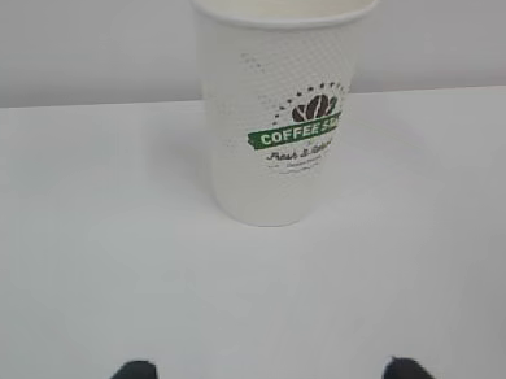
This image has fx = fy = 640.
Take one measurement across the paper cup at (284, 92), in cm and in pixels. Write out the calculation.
Physical span ≈ 7.2 cm
Endpoints: (200, 67), (342, 110)
Span in pixels = √((342 − 200)² + (110 − 67)²) = 148 px
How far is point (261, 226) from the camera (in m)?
0.34
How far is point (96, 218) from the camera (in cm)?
34.0
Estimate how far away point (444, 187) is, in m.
0.38
